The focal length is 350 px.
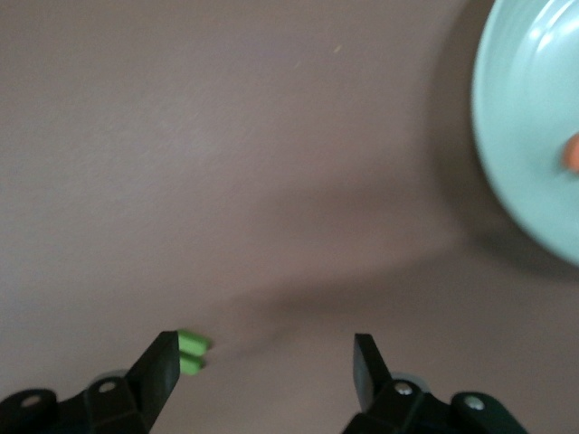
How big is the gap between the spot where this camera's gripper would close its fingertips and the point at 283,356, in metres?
0.070

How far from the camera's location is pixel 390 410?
0.098m

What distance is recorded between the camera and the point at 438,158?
0.202m

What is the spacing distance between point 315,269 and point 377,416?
4.97 inches

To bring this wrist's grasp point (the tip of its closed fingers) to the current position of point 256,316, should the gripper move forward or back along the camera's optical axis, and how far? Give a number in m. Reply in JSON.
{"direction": "forward", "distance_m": 0.059}

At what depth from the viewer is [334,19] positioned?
19.4 centimetres

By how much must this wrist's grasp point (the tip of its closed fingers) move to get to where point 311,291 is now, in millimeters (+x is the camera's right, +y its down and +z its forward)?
(23, -14, 55)

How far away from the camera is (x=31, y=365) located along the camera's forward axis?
0.235 metres

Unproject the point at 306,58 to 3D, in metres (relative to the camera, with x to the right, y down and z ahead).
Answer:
(0.008, -0.091, 0.198)

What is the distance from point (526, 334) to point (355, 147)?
15.8 cm

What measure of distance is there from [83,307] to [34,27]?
172 mm

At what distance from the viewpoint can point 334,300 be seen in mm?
219

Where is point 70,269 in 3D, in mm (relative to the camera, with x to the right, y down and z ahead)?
(-142, 33, 223)

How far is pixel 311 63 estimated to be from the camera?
198 mm

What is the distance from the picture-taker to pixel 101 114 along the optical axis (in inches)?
8.16

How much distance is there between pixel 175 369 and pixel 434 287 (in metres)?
0.154

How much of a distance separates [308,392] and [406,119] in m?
0.183

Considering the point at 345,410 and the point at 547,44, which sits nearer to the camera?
the point at 547,44

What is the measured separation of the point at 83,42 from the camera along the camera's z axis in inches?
7.93

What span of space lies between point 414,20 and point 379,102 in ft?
0.156

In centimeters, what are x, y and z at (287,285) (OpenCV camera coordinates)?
(-0.3, 4.2, 21.9)

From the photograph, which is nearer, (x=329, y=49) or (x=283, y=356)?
(x=329, y=49)

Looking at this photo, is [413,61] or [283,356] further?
[283,356]

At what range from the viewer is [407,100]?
198mm

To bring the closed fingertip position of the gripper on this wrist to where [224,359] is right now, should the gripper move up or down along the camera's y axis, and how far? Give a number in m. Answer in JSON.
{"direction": "down", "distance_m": 0.033}
